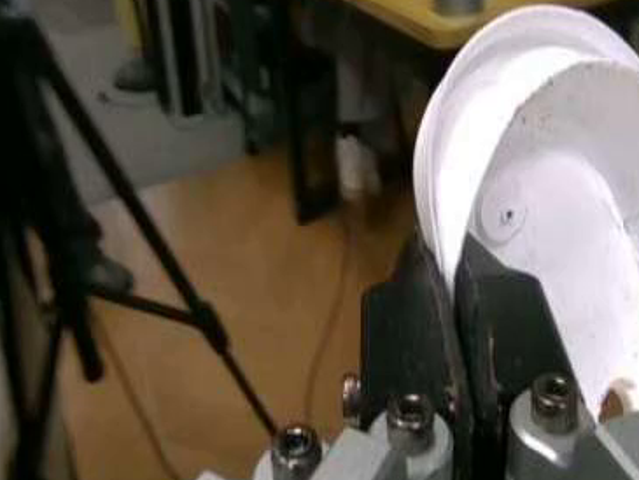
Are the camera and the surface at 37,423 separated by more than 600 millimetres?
yes
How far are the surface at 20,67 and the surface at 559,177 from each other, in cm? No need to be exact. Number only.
71
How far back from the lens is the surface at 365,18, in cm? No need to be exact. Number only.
122
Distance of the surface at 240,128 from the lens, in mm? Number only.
2610
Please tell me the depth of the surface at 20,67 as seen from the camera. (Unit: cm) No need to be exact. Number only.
71
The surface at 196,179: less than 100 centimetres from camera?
no
